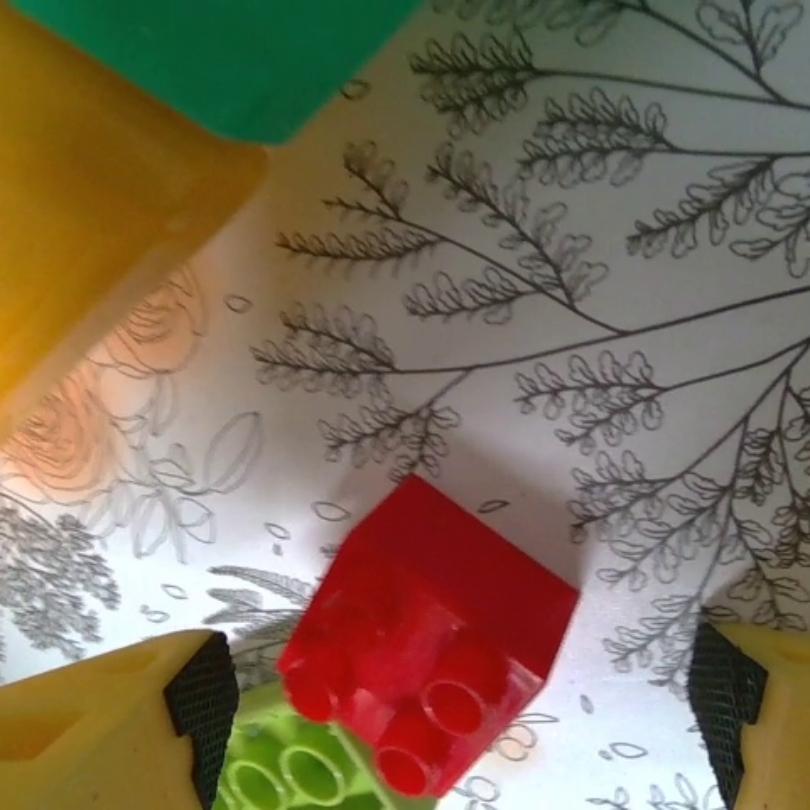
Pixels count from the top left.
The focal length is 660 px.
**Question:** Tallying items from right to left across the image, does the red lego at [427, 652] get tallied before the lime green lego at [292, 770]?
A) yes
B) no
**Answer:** A)

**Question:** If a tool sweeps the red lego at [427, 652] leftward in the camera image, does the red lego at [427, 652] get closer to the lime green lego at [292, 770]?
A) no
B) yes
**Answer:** B)

